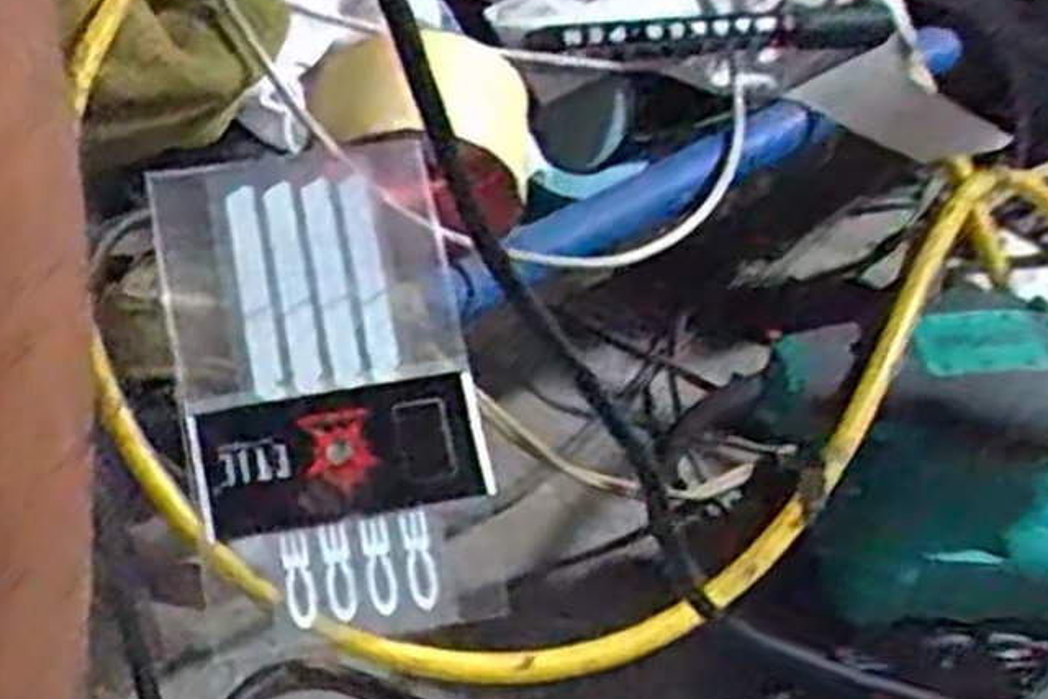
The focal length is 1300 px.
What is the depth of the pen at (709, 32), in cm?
51.3
